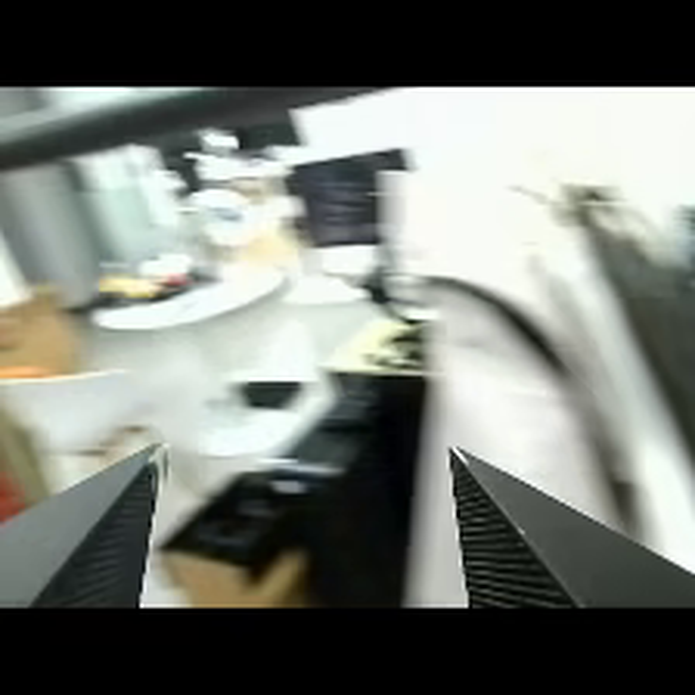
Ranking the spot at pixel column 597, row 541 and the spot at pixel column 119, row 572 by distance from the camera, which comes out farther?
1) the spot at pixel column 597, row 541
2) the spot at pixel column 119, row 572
2
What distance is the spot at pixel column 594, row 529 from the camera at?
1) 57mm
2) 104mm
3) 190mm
2
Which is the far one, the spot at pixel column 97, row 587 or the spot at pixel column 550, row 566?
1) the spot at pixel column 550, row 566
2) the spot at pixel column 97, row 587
2
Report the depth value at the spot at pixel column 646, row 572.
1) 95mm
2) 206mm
1
